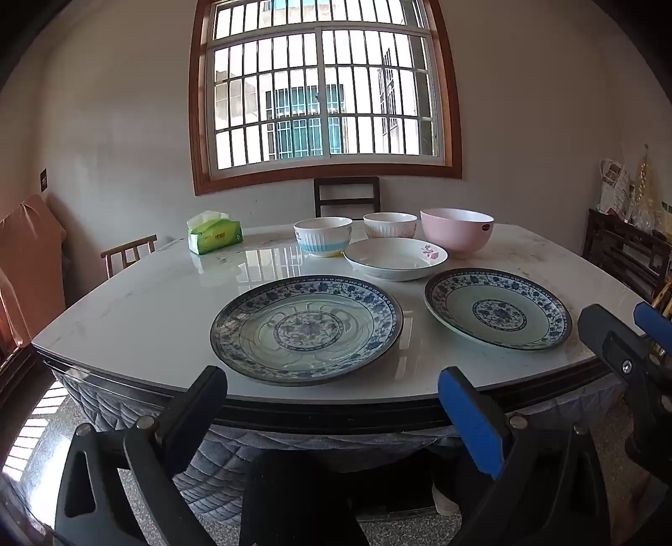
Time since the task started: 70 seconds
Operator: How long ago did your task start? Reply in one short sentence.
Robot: My task started 70 seconds ago.
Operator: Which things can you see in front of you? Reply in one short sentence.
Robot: I can see a table with plates, bowls and a green tissue pack, plus chairs and a barred window.
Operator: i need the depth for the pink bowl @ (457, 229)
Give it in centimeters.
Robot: 39.3 centimetres.
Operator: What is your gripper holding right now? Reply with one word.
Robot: Nothing
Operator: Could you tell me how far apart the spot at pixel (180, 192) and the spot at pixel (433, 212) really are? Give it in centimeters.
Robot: 142.0 centimetres.
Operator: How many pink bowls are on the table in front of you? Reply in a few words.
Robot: One pink bowl
